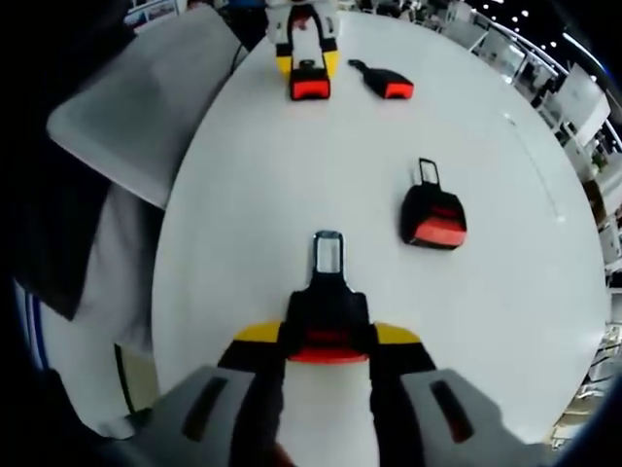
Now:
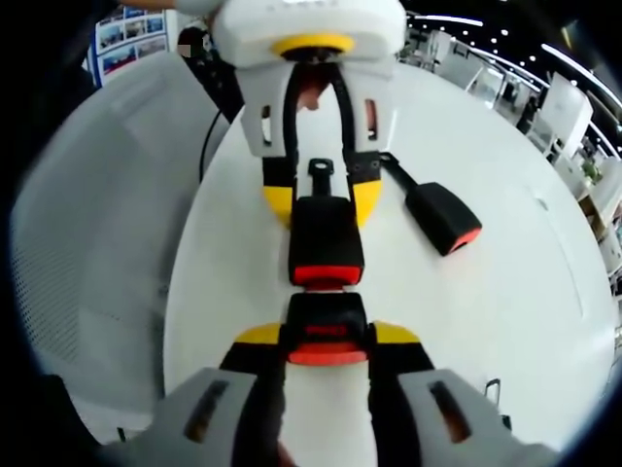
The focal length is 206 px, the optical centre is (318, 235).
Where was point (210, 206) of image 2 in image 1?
[237, 84]
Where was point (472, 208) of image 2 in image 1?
[422, 92]
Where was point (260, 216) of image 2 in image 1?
[270, 83]
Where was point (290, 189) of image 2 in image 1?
[289, 58]
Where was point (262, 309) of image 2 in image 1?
[265, 113]
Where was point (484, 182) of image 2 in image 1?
[442, 87]
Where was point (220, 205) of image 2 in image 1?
[244, 83]
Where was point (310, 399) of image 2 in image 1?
[286, 148]
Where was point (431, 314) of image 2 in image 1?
[374, 120]
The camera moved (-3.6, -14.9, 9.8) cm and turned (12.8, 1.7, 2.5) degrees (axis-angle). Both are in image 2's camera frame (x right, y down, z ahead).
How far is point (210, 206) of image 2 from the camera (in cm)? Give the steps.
In image 1: (237, 84)
Lens distortion: too large to triangulate
Depth ~ 19.5 cm
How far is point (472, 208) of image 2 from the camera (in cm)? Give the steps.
In image 1: (422, 92)
Lens distortion: too large to triangulate
Depth ~ 20.0 cm
